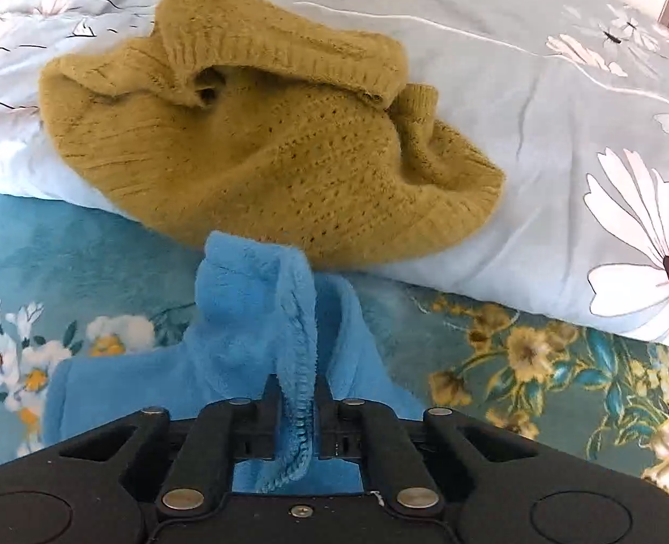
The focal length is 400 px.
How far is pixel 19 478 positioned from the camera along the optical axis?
0.046 metres

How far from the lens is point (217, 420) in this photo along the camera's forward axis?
0.274ft

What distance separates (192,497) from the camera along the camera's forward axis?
54mm

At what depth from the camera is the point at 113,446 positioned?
0.230 feet

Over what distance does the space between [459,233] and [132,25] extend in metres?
0.507

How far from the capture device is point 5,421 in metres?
0.228

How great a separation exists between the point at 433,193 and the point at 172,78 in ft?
0.662

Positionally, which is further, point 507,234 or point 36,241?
point 36,241

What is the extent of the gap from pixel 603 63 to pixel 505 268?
47.5 cm

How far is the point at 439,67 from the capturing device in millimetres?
337

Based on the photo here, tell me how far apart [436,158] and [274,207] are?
116 millimetres

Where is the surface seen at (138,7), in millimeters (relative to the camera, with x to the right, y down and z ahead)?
(-298, -424, 475)

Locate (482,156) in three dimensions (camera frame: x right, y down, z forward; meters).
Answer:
(0.104, -0.080, 0.258)

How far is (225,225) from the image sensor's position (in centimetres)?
24.1

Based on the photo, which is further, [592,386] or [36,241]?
[36,241]

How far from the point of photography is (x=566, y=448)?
228 mm

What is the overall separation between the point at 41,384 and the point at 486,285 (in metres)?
0.345

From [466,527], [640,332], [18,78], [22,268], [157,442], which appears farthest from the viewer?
[18,78]

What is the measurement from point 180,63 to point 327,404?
23.3 cm

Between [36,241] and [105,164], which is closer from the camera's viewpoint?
[105,164]

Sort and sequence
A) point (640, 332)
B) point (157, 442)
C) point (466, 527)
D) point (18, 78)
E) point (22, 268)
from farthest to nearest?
1. point (18, 78)
2. point (22, 268)
3. point (640, 332)
4. point (157, 442)
5. point (466, 527)

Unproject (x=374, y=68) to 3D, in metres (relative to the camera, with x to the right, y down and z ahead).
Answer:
(0.029, -0.136, 0.242)

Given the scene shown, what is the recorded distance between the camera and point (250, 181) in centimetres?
23.3
